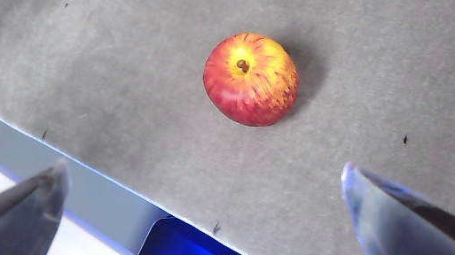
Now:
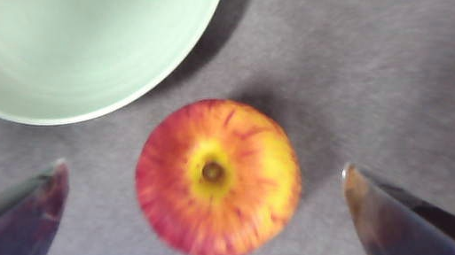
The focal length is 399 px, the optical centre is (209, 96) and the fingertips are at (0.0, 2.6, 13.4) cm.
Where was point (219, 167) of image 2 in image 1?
[245, 61]
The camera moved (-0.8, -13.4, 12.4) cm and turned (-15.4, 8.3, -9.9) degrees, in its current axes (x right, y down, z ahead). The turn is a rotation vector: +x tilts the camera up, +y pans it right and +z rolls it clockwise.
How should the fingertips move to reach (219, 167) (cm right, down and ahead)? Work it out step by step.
Same point in image 1: (245, 61)
Lens distortion: small
Without the rotation = (245, 61) rotated by (15.4, -8.3, 9.9) degrees = (203, -50)
Parallax in y = -50 - 167 = -217 px
Pixels from centre = -50 - 96 = -146 px
Depth = (focal length * move down - pixels from centre * move ahead) / parallax = (399 * (-13.4) - (-146) * 12.4) / (-217) = (-5346.6 - (-1810.4)) / (-217) = -3536.2 / (-217) = 16.3 cm
Right of the camera = (x - centre x) * depth / focal length = (219 - 209) * 16.3 / 399 = 0.4 cm
Down from the camera = (y - centre y) * depth / focal length = (167 - 96) * 16.3 / 399 = 2.9 cm
Offset = (right, down, depth) - fingertips = (0.4, 2.9, 16.3) - (0.0, 2.6, 13.4) = (0.4, 0.3, 2.9) cm
Between the fingers? no
